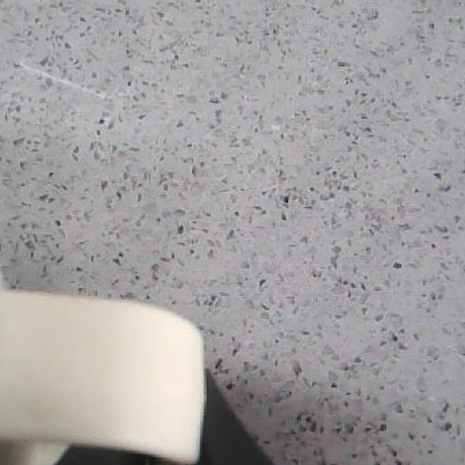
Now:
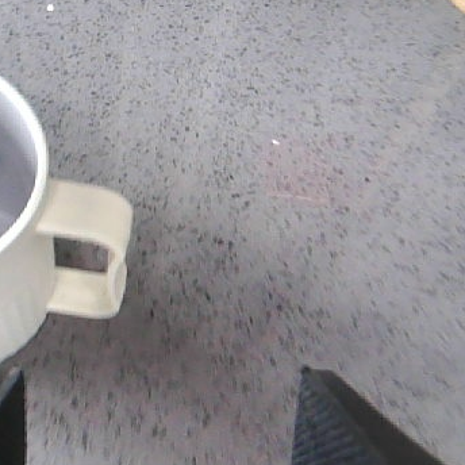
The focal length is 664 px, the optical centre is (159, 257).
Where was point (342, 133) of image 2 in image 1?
out of view
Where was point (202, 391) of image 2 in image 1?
out of view
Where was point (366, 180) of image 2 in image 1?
out of view
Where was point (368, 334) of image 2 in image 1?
out of view
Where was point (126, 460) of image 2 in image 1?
out of view
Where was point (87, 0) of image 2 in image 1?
out of view
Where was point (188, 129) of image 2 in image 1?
out of view
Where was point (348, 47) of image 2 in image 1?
out of view
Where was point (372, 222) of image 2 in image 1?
out of view
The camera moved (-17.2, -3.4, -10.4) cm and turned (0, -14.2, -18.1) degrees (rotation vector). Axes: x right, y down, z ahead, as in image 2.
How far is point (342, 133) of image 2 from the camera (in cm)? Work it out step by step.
Same point in image 1: out of view, so can't triangulate
Depth ≈ 33.4 cm
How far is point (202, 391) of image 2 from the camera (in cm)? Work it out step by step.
Same point in image 1: out of view, so can't triangulate
Depth ≈ 27.3 cm
